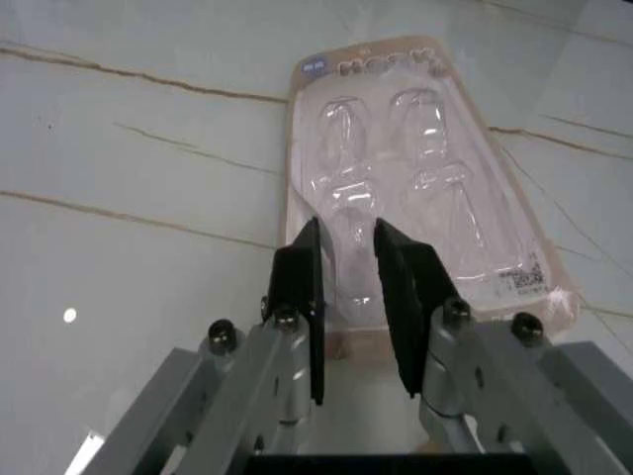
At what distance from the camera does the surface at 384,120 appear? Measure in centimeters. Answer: 20cm
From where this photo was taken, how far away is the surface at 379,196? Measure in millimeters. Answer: 186mm
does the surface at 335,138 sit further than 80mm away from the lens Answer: yes
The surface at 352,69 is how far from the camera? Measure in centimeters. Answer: 22cm
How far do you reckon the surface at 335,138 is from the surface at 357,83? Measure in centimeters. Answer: 4cm
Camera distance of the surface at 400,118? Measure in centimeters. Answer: 20cm
